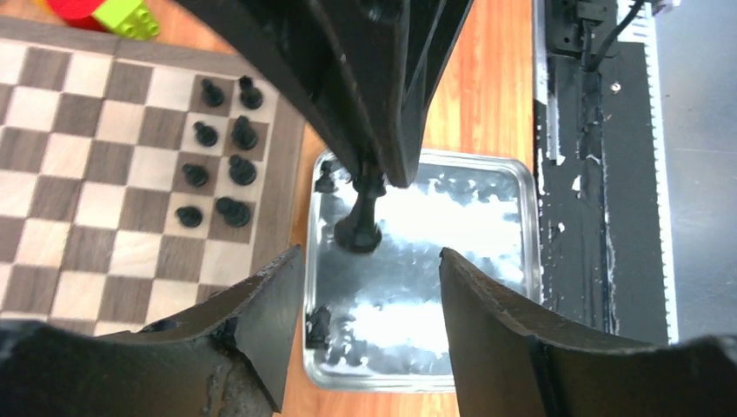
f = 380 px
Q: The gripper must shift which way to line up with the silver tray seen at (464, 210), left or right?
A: For the silver tray seen at (464, 210), it's right.
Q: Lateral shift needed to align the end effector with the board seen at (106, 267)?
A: Estimate: 7.1 in to the left.
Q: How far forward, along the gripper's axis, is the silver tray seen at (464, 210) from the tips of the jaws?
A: 4.7 in along the approach axis.
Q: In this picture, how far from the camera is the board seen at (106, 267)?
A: The depth is 9.9 in.
